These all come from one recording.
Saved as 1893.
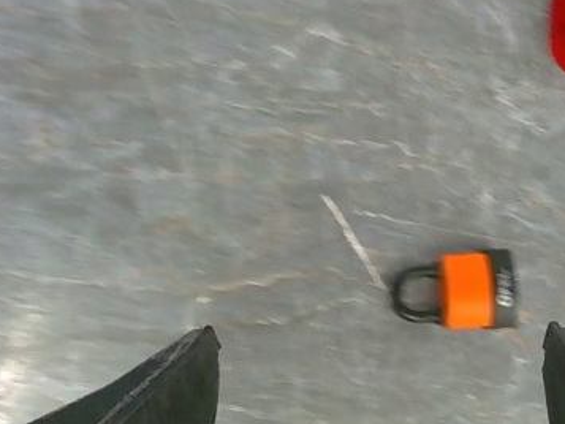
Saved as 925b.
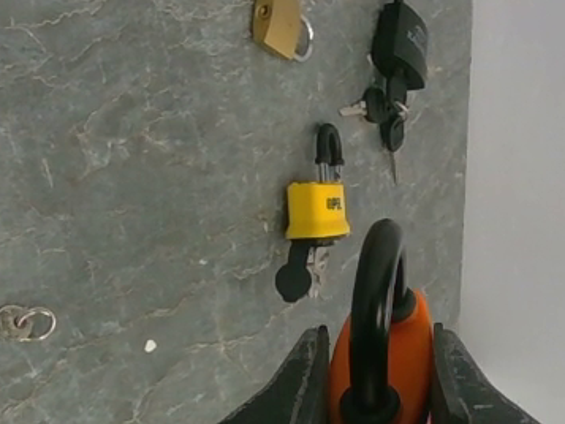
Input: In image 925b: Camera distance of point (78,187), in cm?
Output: The range from the camera to point (78,187) is 31.6 cm.
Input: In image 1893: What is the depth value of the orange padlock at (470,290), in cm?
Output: The range from the camera to the orange padlock at (470,290) is 37.0 cm.
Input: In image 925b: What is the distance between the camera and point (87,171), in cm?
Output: The depth of point (87,171) is 32.0 cm.
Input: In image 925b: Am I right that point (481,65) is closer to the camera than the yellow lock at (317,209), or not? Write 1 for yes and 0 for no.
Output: 0
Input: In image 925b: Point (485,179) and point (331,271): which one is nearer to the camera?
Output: Comparing point (485,179) with point (331,271), the nearer to the camera is point (331,271).
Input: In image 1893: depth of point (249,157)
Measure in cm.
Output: Looking through the camera, point (249,157) is about 38.1 cm away.
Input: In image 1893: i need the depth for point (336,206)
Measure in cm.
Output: Along the camera's viewing axis, point (336,206) is 38.6 cm out.
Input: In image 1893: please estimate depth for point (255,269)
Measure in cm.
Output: Point (255,269) appears at a camera distance of 37.1 cm.
